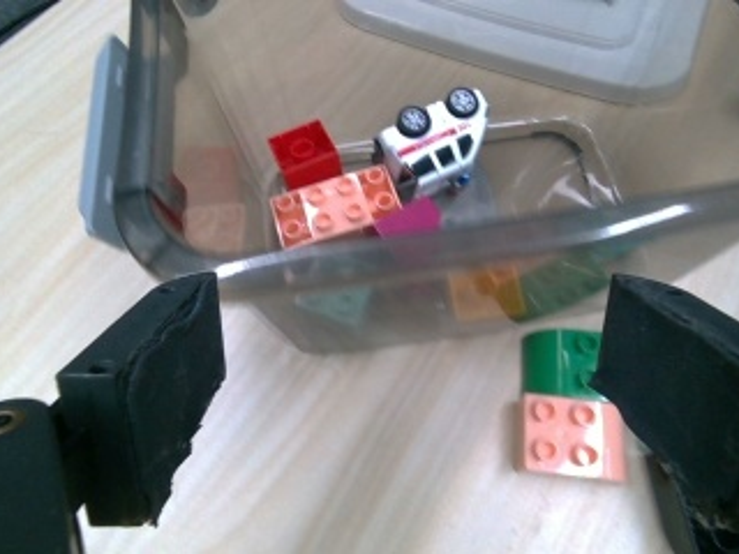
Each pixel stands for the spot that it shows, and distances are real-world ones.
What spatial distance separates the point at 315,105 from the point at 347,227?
11.2cm

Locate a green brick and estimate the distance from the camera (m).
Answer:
[560, 352], 0.227 m

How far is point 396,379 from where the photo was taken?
24.4cm

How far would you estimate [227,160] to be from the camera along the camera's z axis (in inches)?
8.86

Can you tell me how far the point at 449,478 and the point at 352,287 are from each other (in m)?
0.136

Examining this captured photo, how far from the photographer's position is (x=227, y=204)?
0.212 metres

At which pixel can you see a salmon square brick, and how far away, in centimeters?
(569, 437), 21.1 centimeters

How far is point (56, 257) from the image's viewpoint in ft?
0.928

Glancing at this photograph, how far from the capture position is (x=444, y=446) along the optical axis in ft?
0.756

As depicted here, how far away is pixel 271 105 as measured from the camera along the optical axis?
1.058 ft

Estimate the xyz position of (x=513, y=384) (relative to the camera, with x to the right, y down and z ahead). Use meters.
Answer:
(0.069, 0.052, 0.241)

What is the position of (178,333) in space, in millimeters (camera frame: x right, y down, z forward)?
(-30, 9, 80)

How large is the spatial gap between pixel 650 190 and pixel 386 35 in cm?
19.6

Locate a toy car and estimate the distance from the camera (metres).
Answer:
[435,137], 0.252 metres

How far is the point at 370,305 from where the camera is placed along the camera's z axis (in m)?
0.189

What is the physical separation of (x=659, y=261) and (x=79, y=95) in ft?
1.177

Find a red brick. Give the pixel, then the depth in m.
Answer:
(305,151), 0.277 m

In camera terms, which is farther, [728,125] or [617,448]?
[728,125]

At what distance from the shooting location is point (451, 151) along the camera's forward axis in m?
0.254

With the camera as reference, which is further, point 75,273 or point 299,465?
point 75,273

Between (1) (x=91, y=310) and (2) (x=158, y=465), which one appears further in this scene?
(1) (x=91, y=310)
